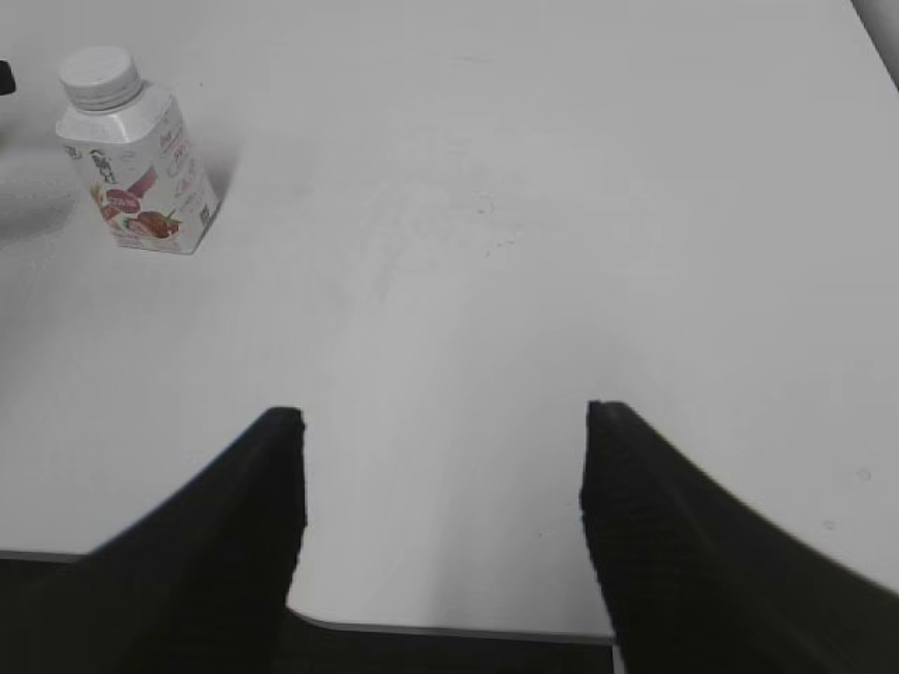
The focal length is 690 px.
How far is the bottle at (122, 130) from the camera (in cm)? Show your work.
Actual size ~ 13.1 cm
Endpoints: (83, 51), (184, 253)
Size in pixels = sqrt((184 - 83)**2 + (253 - 51)**2) = 226 px
Depth = focal length * actual size / size in pixels = 690 * 13.1 / 226 = 40.0 cm
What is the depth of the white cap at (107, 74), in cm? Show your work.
Actual size ~ 4.0 cm
Endpoints: (66, 92), (134, 63)
Size in pixels = sqrt((134 - 66)**2 + (92 - 63)**2) = 74 px
Depth = focal length * actual size / size in pixels = 690 * 4.0 / 74 = 37.3 cm
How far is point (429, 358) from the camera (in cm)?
40.8
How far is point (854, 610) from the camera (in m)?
0.064
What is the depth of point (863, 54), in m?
0.572
